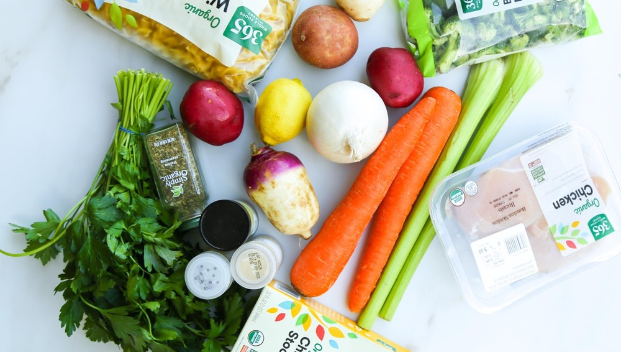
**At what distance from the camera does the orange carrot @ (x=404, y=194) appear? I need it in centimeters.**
59.5

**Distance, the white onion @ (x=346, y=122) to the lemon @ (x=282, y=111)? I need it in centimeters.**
6.7

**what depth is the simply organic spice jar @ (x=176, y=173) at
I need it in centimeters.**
56.7

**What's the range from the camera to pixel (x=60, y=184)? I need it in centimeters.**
61.6

